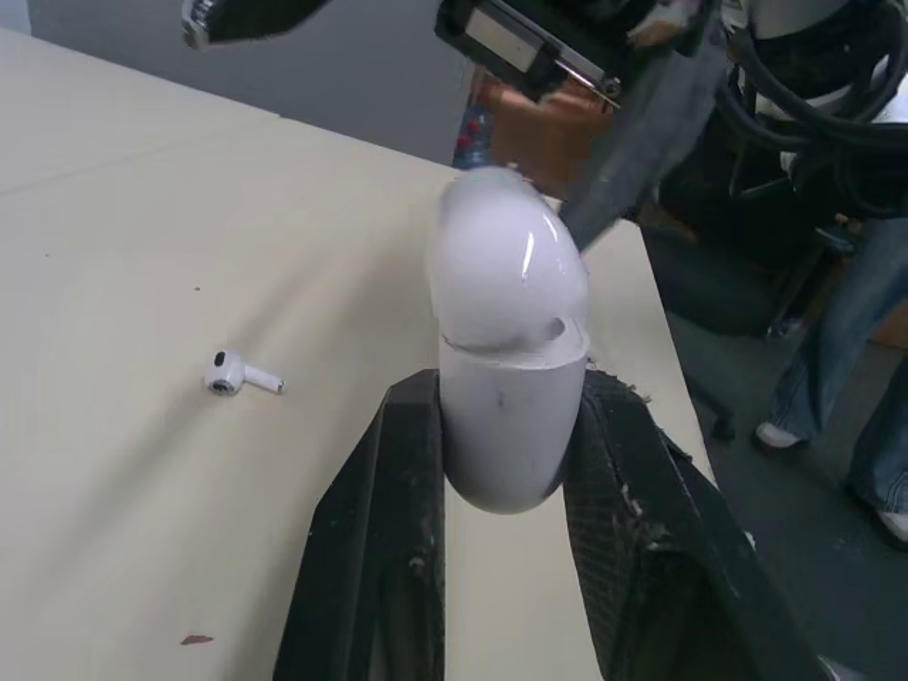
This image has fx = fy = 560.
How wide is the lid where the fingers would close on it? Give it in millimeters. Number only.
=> 19
